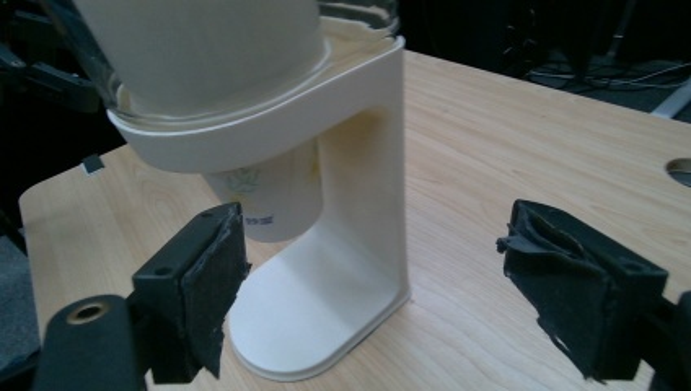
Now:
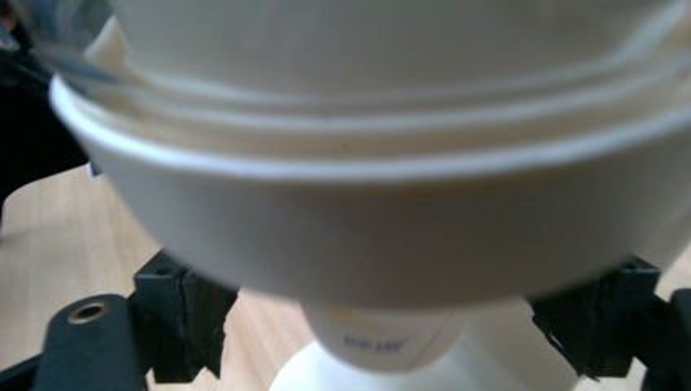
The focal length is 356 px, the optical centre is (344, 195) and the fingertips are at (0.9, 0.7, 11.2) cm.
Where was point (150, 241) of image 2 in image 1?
[145, 216]
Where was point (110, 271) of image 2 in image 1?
[116, 240]
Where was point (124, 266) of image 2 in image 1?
[127, 236]
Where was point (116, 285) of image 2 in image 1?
[123, 251]
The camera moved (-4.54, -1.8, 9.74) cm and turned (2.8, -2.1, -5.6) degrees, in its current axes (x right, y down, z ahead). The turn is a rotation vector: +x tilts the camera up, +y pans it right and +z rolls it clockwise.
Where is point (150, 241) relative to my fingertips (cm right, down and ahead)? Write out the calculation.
Same point in image 1: (145, 216)
Lens distortion: small
Without the rotation = (145, 216) rotated by (-2.8, 2.1, 5.6) degrees = (159, 214)
Disparity in y = 214 - 241 = -27 px
Pixels from centre = 214 - 195 = 19 px
Depth = (focal length · move down - pixels from centre · move ahead) / disparity = (356 · (-1.8) - 19 · 9.74) / (-27) = (-640.8 - 185.06) / (-27) = -825.86 / (-27) = 30.6 cm
Right of the camera ≈ -16.8 cm
Down from the camera ≈ 4.1 cm
From the fingertips = (right, down, depth) - fingertips = (-16.8, 4.1, 30.6) - (0.9, 0.7, 11.2) = (-17.7, 3.4, 19.4) cm
Would closing now pinch that exact spot? no
